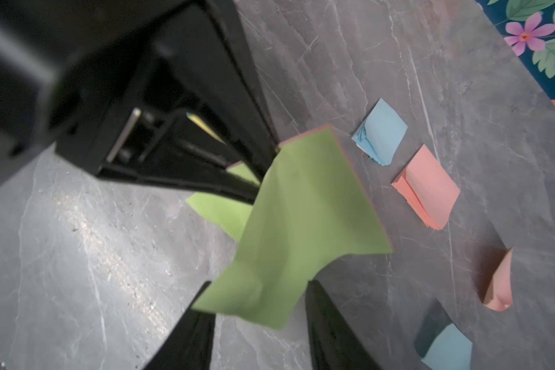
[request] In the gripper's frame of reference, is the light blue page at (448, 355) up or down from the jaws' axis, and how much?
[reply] 0.202 m down.
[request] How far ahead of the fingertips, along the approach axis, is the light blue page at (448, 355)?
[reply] 0.074 m.
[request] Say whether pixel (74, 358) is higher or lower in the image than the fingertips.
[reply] Lower.
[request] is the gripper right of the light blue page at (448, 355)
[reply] No.
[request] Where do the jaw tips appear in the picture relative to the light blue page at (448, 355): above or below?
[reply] Above.
